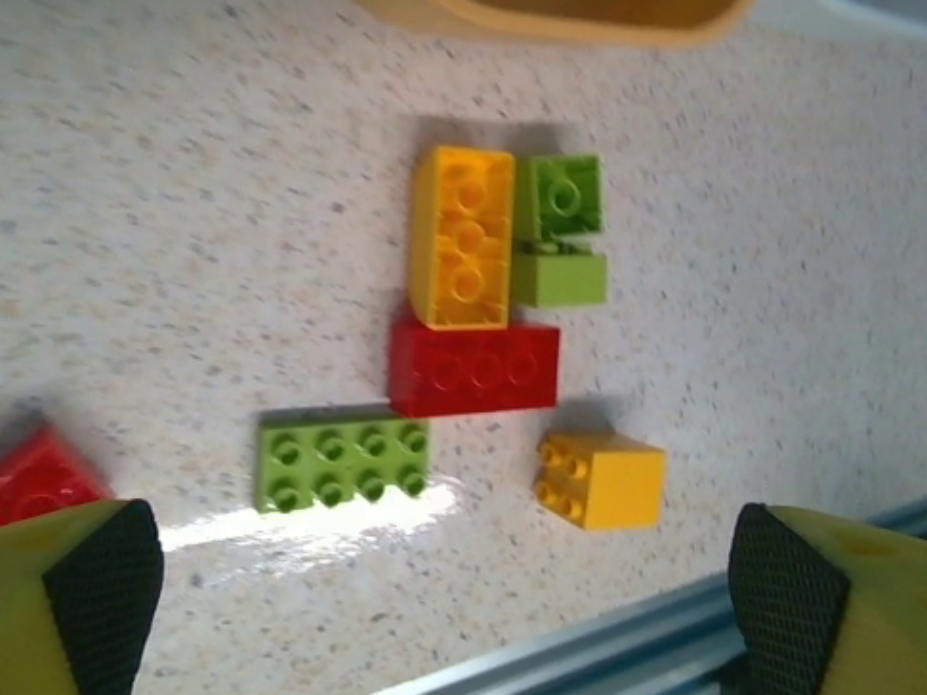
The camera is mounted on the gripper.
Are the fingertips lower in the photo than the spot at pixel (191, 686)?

no

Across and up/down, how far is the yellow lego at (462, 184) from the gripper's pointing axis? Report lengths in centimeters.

right: 0.5 cm, down: 2.1 cm

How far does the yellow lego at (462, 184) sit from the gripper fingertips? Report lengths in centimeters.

18.3 cm

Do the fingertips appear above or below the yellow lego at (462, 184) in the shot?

below

